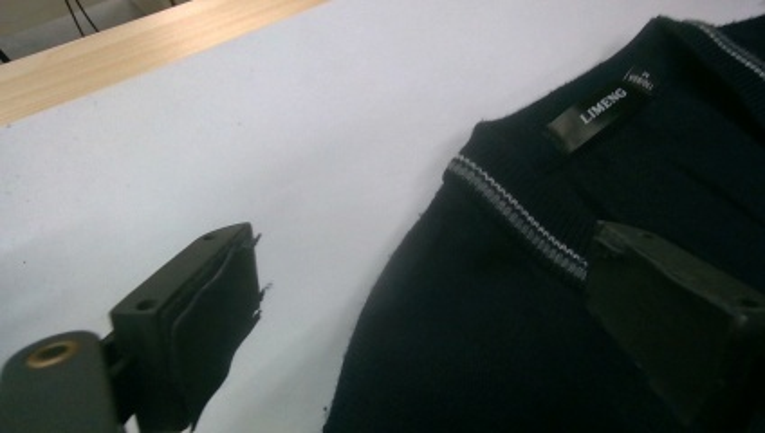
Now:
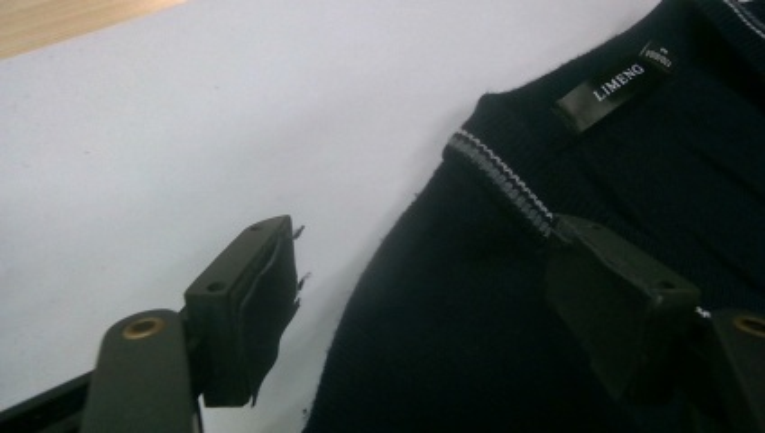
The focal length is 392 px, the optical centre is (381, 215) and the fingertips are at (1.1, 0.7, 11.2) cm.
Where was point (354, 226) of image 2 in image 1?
[363, 244]
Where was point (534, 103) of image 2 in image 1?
[526, 128]
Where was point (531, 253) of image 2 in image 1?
[525, 264]
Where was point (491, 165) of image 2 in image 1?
[486, 186]
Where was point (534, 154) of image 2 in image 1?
[526, 174]
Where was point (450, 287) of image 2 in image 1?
[451, 297]
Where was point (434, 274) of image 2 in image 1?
[437, 285]
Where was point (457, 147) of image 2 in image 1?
[455, 170]
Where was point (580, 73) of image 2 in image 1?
[567, 98]
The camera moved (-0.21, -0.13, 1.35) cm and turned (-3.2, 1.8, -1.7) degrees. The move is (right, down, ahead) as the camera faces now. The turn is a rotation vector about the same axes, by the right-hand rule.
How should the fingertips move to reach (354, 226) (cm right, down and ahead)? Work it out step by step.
In image 1: (363, 244)
Lens distortion: small
Without the rotation = (363, 244) rotated by (3.2, -1.8, 1.7) degrees = (350, 221)
Shift in y = 221 - 226 = -5 px, too small to triangulate
Estimated depth ≈ 13.5 cm
Right of the camera = (x - centre x) × depth / focal length = (354 - 381) × 13.5 / 392 = -0.9 cm
Down from the camera = (y - centre y) × depth / focal length = (226 - 215) × 13.5 / 392 = 0.4 cm
Offset = (right, down, depth) - fingertips = (-0.9, 0.4, 13.5) - (1.1, 0.7, 11.2) = (-2.0, -0.3, 2.3) cm
Would closing now pinch that exact spot? no
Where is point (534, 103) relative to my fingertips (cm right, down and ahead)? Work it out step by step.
In image 1: (526, 128)
Lens distortion: small
Without the rotation = (526, 128) rotated by (3.2, -1.8, 1.7) degrees = (517, 110)
Shift in x = 517 - 534 = -17 px
Pixels from centre = 517 - 381 = 136 px
Depth = (focal length × move right - pixels from centre × move ahead) / shift = (392 × (-0.21) - 136 × 1.35) / (-17) = (-82.32 - 183.6) / (-17) = -265.92 / (-17) = 15.6 cm
Right of the camera = (x - centre x) × depth / focal length = (534 - 381) × 15.6 / 392 = 6.1 cm
Down from the camera = (y - centre y) × depth / focal length = (103 - 215) × 15.6 / 392 = -4.5 cm
Offset = (right, down, depth) - fingertips = (6.1, -4.5, 15.6) - (1.1, 0.7, 11.2) = (5.0, -5.2, 4.4) cm
Would closing now pinch that exact spot? no
